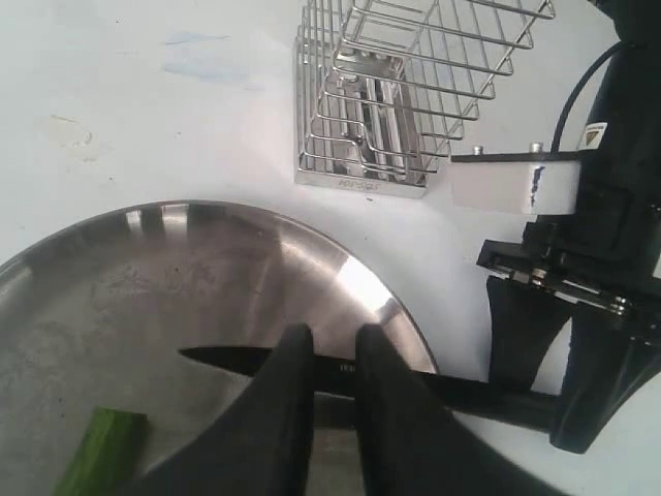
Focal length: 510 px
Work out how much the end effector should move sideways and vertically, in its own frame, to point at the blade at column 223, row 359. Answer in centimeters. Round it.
Move the gripper 6 centimeters to the left and 9 centimeters down.

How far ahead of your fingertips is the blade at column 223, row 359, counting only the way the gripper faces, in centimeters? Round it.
About 13 centimeters along the axis.

